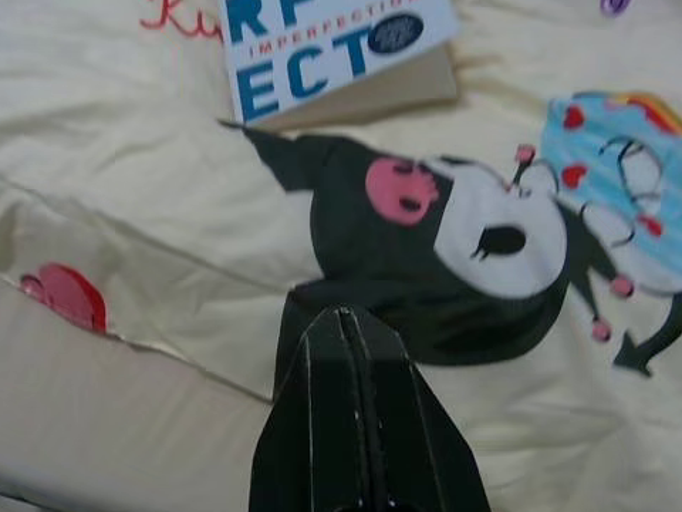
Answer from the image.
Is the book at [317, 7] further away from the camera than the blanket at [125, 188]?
Yes.
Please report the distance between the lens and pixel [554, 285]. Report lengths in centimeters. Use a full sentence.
Seen from the camera, pixel [554, 285] lies at a depth of 28.1 centimetres.
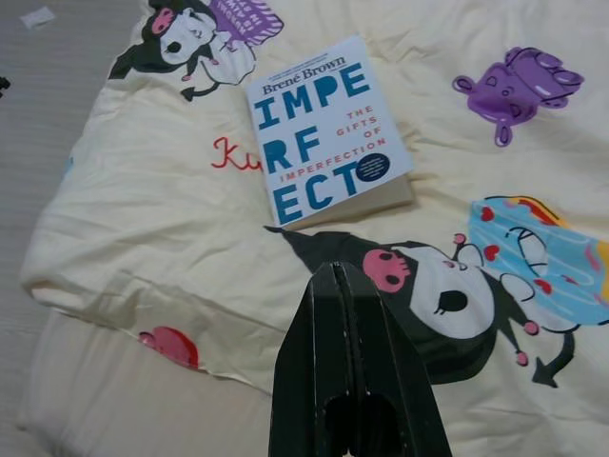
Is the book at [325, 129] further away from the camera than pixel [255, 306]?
Yes.
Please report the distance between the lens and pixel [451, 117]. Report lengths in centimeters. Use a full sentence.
Seen from the camera, pixel [451, 117] lies at a depth of 41.1 centimetres.
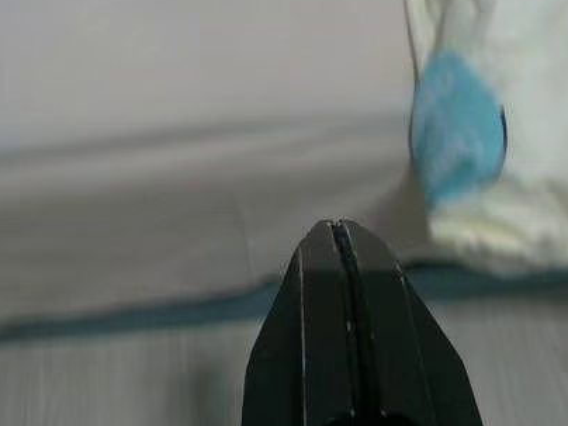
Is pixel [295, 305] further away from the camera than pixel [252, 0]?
No.
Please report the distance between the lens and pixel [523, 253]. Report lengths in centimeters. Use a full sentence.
Seen from the camera, pixel [523, 253] lies at a depth of 35.6 centimetres.
